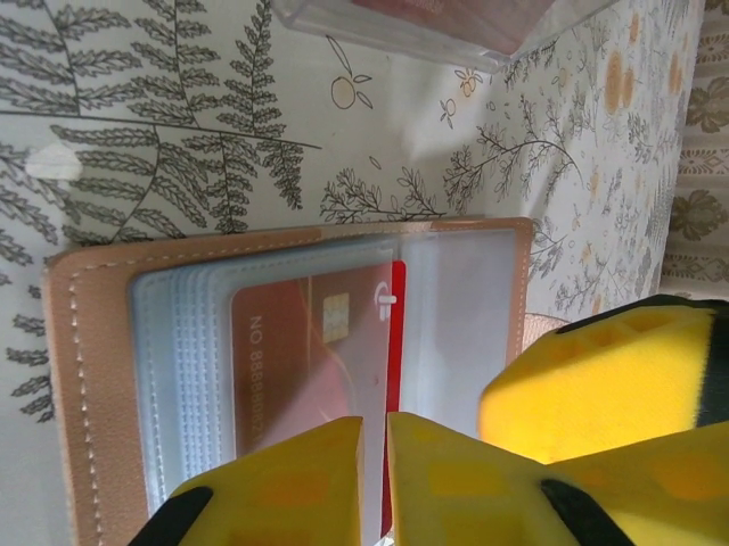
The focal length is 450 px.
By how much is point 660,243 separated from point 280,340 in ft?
1.908

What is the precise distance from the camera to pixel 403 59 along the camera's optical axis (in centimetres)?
12.9

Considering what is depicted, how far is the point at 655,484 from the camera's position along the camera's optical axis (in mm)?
70

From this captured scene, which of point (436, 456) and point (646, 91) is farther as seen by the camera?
point (646, 91)

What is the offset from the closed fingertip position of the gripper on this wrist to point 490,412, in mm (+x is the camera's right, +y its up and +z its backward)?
(30, -2, -23)

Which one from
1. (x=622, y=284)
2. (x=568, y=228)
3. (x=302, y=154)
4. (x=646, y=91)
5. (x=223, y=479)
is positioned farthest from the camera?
(x=622, y=284)

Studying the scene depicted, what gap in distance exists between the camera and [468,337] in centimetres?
17.1

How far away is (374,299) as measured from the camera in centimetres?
12.1

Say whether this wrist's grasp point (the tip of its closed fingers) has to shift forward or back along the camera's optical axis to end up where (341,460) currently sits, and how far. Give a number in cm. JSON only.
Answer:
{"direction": "back", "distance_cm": 2.3}

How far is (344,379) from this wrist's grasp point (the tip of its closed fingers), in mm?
24

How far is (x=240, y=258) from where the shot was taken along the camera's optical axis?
0.091 metres

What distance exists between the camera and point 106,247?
76 mm

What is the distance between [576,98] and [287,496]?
256 millimetres

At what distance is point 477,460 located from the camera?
0.070 meters

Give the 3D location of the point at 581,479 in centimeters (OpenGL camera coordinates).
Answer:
(3.7, -3.6, -7.6)

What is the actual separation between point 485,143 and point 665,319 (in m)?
0.091

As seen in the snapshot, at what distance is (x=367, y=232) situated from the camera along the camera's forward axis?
0.127 metres

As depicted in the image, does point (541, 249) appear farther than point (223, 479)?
Yes

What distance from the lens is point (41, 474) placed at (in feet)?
0.247

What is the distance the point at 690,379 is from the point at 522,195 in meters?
0.115

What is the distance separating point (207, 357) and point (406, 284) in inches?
2.66

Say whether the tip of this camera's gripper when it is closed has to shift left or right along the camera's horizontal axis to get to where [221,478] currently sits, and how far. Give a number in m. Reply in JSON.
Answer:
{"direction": "left", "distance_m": 0.024}

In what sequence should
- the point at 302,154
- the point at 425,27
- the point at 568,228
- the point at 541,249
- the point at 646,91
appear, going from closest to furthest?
the point at 302,154 → the point at 425,27 → the point at 541,249 → the point at 568,228 → the point at 646,91

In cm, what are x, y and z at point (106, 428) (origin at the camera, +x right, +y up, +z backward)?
(-4.7, -2.8, -7.9)

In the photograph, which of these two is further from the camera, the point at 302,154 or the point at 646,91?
the point at 646,91

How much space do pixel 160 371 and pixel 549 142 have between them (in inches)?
8.27

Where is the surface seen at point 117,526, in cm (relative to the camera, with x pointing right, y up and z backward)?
(-4.8, -4.8, -8.3)
